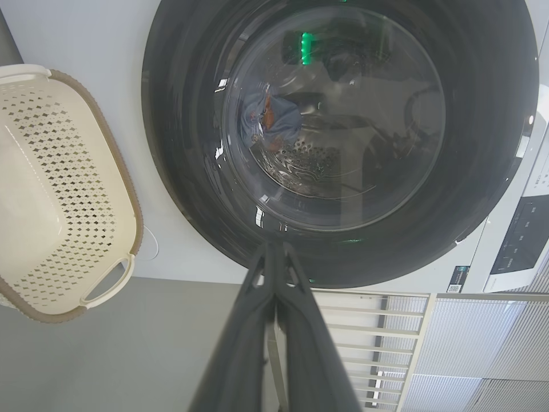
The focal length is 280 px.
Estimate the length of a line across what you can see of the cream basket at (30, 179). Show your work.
Physical size ≈ 29.2 cm
Opposite edges: (30, 64), (30, 317)
Size in the image = 317 - 64 = 253 px
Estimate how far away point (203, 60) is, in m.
0.320
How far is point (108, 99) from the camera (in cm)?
38.7
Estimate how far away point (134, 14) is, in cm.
32.8
